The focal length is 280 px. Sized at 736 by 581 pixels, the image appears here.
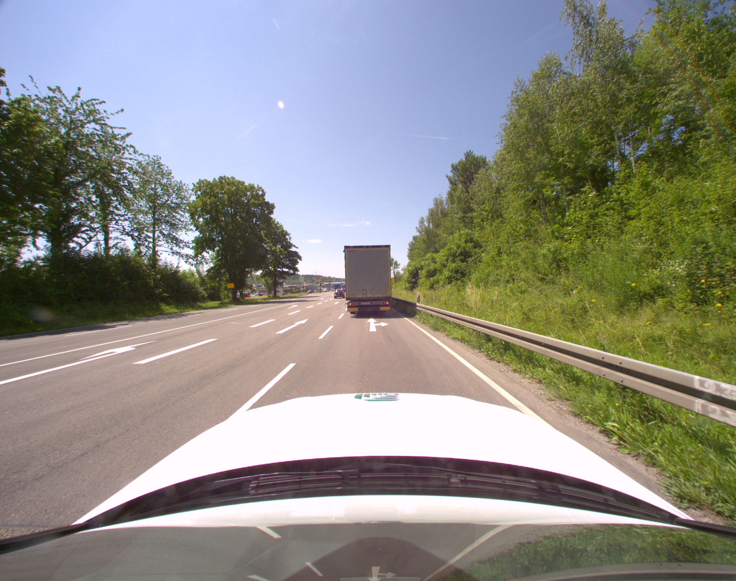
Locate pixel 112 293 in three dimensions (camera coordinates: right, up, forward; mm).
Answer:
(-21218, -367, 22364)

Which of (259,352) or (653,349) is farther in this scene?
(259,352)

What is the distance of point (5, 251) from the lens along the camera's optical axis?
1564 centimetres

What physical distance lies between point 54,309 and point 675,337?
2883 cm

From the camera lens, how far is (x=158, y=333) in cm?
1063

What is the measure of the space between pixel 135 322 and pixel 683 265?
22.5m

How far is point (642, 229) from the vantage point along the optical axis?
865cm

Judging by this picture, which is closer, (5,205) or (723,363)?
(723,363)

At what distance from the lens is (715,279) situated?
5.85m

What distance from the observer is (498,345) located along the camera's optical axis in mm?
6371

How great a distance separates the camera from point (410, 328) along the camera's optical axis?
10.5m

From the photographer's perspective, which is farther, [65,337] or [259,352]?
[65,337]

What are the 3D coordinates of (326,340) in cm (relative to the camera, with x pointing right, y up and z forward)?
(-143, -157, 841)

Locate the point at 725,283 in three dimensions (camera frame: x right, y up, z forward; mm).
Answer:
(7283, 109, 5700)

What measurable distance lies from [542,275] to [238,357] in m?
12.4

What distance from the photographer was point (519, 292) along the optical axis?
39.9ft

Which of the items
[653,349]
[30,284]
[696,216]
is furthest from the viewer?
[30,284]

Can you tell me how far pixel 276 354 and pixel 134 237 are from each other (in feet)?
84.6

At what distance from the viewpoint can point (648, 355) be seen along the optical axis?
511 cm

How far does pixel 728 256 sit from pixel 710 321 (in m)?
2.31

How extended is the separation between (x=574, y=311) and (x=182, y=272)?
38.7 meters

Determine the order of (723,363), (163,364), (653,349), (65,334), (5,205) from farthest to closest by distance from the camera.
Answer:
(5,205) → (65,334) → (163,364) → (653,349) → (723,363)

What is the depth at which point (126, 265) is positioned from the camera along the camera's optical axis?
2488 centimetres
